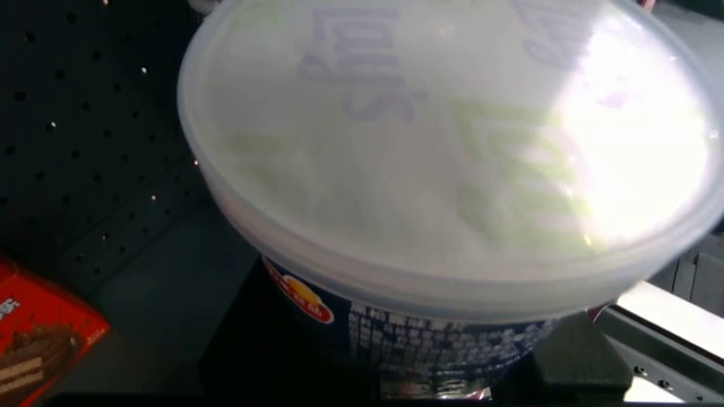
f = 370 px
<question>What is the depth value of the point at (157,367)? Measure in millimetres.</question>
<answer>283</answer>
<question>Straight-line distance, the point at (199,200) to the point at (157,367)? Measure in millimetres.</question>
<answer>153</answer>
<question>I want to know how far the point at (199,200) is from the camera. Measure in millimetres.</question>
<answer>364</answer>
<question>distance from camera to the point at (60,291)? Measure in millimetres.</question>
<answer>267</answer>
